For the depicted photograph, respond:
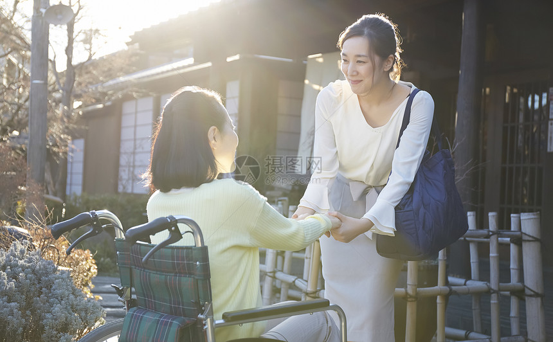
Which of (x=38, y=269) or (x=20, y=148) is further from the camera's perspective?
(x=20, y=148)

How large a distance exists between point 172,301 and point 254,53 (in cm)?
658

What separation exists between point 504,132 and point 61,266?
5.23 meters

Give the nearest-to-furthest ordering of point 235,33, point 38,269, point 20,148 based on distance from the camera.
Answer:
point 38,269
point 235,33
point 20,148

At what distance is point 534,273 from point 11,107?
9995 mm

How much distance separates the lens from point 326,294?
233 centimetres

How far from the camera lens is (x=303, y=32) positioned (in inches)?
281

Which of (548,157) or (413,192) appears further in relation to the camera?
(548,157)

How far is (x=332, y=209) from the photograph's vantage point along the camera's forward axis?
7.30ft

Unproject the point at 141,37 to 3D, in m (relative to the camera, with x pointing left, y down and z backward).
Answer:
(2.08, -2.06, -8.34)

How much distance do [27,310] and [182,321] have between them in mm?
1725

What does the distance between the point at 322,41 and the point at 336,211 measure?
567cm

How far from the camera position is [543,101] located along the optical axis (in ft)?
20.1

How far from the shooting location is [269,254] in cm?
388

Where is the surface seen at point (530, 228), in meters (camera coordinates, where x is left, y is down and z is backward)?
(-1.51, 0.34, -3.22)

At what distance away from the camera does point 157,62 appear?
19844mm

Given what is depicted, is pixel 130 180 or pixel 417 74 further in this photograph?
pixel 130 180

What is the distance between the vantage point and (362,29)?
80.4 inches

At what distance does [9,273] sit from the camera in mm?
2939

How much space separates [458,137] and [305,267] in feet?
7.66

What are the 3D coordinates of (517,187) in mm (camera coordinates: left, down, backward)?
(-2885, 196, -6449)

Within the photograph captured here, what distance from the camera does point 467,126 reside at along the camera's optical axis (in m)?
5.08

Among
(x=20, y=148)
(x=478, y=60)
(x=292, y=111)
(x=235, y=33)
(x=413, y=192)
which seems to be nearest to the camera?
(x=413, y=192)
